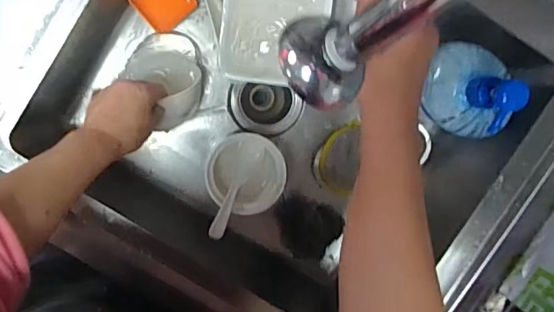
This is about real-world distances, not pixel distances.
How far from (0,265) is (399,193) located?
30.6 cm

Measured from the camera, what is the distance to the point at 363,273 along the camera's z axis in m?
0.419

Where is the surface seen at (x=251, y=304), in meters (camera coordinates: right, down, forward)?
(-0.034, 0.180, 0.597)

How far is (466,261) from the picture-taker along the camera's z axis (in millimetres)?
610

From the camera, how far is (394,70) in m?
0.383

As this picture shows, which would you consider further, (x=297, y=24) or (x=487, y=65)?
(x=487, y=65)

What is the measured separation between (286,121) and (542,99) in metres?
0.334

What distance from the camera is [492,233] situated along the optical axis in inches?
23.89

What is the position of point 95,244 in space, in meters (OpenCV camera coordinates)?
(-0.210, 0.102, 0.537)

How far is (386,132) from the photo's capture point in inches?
15.69

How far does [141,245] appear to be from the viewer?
21.44 inches

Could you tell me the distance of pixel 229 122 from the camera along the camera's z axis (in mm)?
741

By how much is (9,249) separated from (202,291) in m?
0.273

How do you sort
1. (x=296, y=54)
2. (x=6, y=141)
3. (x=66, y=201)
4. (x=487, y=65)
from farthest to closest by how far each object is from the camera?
1. (x=487, y=65)
2. (x=6, y=141)
3. (x=66, y=201)
4. (x=296, y=54)

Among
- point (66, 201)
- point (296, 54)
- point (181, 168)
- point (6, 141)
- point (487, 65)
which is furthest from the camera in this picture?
point (181, 168)

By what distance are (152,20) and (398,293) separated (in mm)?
496

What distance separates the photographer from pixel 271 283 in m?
0.779

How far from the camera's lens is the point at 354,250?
1.389 ft

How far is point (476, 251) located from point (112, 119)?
1.481 ft

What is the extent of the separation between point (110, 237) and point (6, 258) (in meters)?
0.211

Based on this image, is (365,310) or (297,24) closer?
(297,24)

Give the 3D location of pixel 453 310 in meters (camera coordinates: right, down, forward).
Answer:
(0.208, 0.184, 0.617)

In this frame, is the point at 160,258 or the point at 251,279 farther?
the point at 251,279
